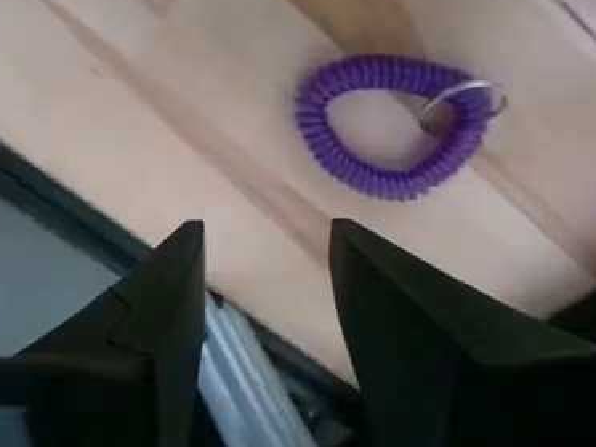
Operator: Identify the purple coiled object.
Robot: A spiral wrist keychain
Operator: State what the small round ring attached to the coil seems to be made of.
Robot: The small ring seems to be made of silvery metal.
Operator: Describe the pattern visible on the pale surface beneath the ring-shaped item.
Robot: Brownish wood grain streaks
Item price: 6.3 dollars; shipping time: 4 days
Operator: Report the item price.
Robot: The item price is 6.3 dollars.
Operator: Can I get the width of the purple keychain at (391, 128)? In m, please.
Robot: 0.053 meters
